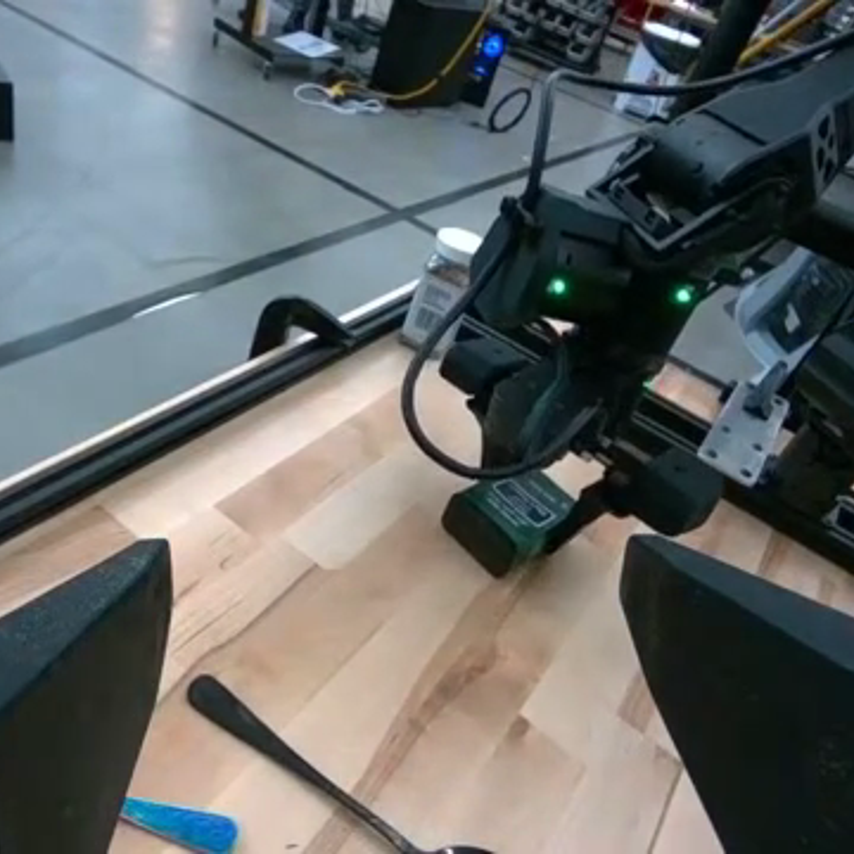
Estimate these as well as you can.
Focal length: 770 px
### Which side of the fingers is the tin seen at <518, 520> on, and how far over? (in cm)
right 11.0

### From the fingertips, how far forward (along the gripper axis) is the tin seen at <518, 520>? (in cm) Number only.
35.1

